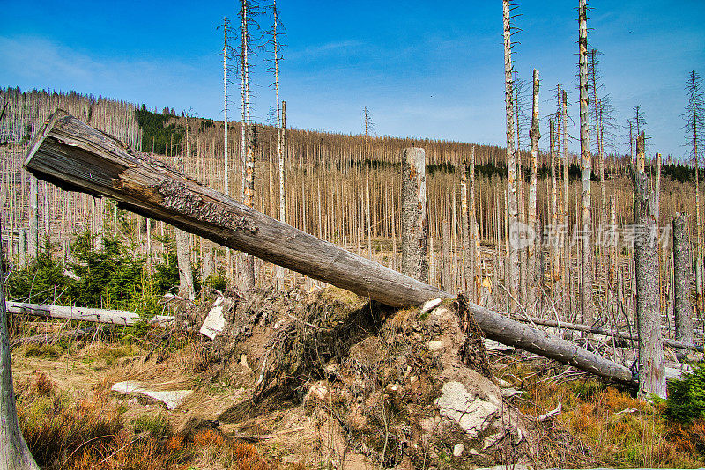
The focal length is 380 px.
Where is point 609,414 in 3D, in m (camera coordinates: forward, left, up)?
(4.47, -3.01, -2.10)

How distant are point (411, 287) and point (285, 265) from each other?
52.2 inches

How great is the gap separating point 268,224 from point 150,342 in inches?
205

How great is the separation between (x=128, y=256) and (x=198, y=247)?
7550 millimetres

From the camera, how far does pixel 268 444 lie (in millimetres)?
3857

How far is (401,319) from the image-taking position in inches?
155

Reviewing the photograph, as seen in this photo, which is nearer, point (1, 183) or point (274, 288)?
point (274, 288)

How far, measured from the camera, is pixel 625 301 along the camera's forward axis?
946 centimetres

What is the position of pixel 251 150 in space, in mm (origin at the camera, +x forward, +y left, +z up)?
(10125, 2681, 2260)

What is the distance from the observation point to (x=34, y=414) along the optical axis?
12.0 ft

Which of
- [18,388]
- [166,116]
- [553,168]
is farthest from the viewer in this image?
[166,116]

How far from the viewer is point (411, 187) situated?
4746 millimetres

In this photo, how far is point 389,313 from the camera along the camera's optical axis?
412cm

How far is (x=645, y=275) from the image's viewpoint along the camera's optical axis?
4.81 m

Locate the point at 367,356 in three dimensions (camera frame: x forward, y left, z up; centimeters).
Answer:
(408, -17, -130)

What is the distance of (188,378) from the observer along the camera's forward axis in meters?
5.71

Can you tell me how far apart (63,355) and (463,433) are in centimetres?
696

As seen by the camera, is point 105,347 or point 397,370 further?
point 105,347

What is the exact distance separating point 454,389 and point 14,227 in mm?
21956

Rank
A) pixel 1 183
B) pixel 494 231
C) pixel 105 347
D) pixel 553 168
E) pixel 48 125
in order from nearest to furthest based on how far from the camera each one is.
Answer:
1. pixel 48 125
2. pixel 105 347
3. pixel 553 168
4. pixel 1 183
5. pixel 494 231

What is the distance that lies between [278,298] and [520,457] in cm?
389

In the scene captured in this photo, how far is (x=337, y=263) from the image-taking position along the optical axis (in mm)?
3297
